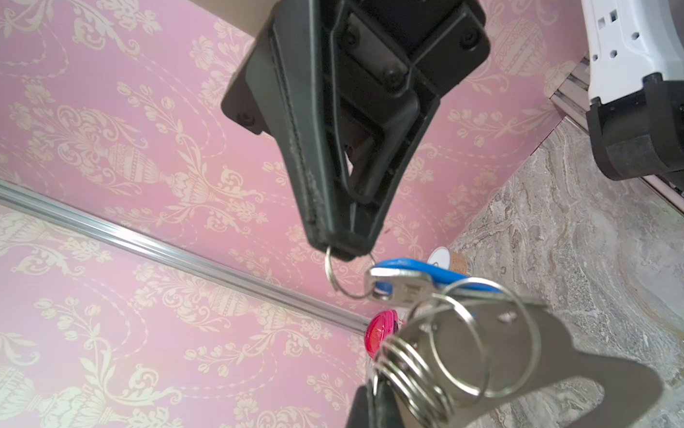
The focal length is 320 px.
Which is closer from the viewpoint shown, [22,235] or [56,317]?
[56,317]

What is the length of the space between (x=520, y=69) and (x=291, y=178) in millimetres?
605

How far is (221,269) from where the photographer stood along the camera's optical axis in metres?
0.87

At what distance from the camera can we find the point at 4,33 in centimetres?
60.2

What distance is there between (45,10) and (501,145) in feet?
2.68

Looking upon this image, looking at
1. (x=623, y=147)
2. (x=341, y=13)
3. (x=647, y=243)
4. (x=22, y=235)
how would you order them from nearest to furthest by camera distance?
(x=341, y=13)
(x=623, y=147)
(x=647, y=243)
(x=22, y=235)

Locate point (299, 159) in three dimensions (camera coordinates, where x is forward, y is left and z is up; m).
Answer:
(0.094, 0.011, 0.015)

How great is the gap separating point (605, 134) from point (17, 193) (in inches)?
41.45

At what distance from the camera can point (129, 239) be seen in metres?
0.82

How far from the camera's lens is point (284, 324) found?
2.875ft

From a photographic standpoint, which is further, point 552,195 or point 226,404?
point 226,404

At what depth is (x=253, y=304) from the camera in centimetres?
87.8

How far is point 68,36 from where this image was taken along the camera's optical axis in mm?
594

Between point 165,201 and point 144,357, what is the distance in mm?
305

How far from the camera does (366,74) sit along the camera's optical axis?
0.12 m

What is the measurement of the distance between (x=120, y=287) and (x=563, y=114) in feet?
3.17

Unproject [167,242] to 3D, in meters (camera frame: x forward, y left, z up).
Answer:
(0.849, 0.422, -0.066)

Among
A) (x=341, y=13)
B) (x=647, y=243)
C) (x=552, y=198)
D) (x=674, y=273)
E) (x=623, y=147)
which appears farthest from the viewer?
(x=552, y=198)

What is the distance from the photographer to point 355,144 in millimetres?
136

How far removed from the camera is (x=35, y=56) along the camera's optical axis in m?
0.62

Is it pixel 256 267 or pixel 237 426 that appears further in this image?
pixel 256 267

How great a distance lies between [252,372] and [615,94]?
791 millimetres

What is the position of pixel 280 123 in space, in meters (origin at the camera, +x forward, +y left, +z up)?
(0.104, 0.018, 0.026)
